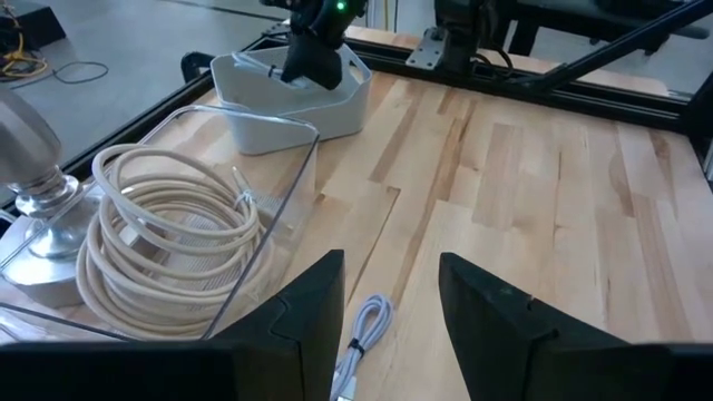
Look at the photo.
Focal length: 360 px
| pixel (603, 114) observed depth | 58.6cm |
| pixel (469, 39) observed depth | 57.5cm |
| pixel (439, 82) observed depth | 66.3cm |
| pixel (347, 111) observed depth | 49.9cm |
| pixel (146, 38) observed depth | 299.2cm |
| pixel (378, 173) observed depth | 48.1cm |
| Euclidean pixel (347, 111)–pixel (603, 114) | 42.6cm |
